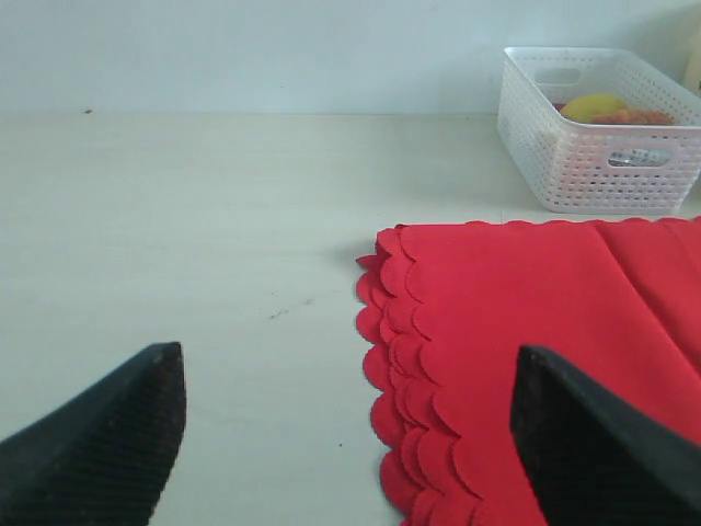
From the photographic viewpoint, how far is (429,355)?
1.097 feet

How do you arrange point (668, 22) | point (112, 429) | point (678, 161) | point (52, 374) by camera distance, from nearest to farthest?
point (112, 429), point (52, 374), point (678, 161), point (668, 22)

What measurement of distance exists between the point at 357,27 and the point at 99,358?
434 millimetres

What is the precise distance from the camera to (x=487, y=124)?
0.644 metres

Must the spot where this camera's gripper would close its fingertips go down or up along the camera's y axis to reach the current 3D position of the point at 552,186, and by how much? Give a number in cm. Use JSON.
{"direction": "up", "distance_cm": 7.8}

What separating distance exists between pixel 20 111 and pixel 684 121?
2.288 ft

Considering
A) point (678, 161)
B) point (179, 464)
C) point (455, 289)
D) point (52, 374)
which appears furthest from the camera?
point (678, 161)

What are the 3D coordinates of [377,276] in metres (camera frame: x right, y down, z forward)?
(0.022, 0.028, 0.401)

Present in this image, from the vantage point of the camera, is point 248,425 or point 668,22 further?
point 668,22

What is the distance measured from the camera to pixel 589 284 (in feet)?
1.285

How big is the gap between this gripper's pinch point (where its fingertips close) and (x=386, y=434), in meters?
0.188

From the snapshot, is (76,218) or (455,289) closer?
(455,289)

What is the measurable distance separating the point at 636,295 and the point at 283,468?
271 mm

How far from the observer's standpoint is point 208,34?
58.9 centimetres

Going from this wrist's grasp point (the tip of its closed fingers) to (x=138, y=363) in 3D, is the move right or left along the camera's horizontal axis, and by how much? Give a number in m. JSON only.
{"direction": "left", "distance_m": 0.041}

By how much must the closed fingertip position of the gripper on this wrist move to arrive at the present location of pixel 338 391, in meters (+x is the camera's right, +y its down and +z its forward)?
(-0.007, 0.058, 0.196)

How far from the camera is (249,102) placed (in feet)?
2.089

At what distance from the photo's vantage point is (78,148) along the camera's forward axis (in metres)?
0.561

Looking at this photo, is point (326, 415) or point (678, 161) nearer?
point (326, 415)

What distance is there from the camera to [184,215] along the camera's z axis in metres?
0.465

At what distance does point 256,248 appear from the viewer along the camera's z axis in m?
0.430

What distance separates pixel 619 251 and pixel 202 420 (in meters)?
0.327

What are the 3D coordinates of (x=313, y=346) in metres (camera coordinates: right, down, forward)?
(-0.022, 0.069, 0.345)

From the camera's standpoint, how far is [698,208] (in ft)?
1.631

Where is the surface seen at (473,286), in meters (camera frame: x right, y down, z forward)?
(0.090, 0.034, 0.388)

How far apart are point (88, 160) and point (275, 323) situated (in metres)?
0.309

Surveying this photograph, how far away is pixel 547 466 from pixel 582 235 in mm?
367
